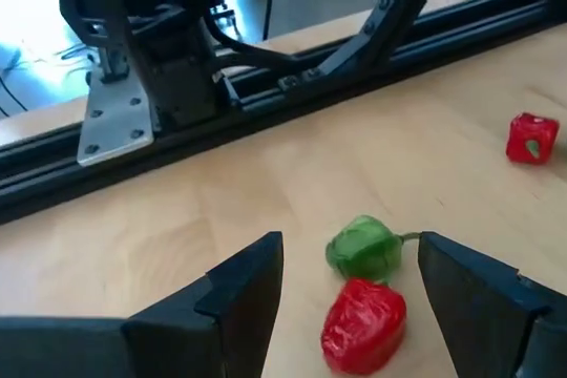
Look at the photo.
how far from the spot at pixel [364, 326] are the gripper tips right now
In m, please. No need to be exact. Tell me briefly.
That's about 0.03 m.

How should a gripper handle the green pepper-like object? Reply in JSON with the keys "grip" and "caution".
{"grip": "close the fingers gently around the body", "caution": "avoid squeezing hard or pulling on the stem"}

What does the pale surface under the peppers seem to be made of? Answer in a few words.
Light-coloured wood

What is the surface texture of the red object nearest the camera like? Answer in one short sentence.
It is shiny and wrinkled, with uneven bumps and dents.

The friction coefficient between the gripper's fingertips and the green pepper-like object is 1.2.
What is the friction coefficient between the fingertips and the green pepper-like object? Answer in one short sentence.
The friction coefficient is 1.2.

